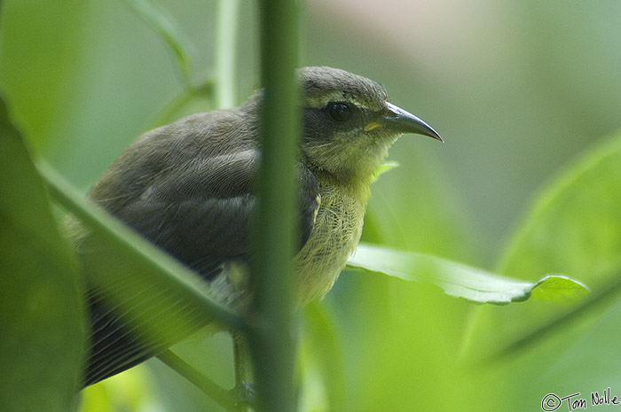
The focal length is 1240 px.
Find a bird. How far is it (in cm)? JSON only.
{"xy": [220, 197], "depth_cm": 27.6}
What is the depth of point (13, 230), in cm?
17.7
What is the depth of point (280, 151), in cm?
17.0
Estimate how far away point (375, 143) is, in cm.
30.0
